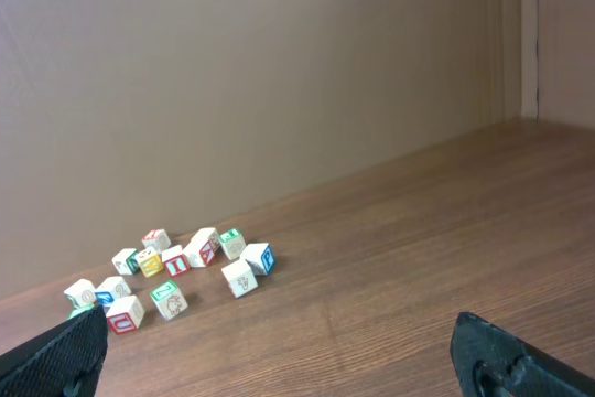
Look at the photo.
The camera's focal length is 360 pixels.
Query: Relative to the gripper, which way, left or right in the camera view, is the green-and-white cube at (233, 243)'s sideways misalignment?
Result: Left
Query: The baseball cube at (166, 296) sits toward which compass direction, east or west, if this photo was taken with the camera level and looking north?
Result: West
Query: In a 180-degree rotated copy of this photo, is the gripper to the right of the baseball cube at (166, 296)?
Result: No
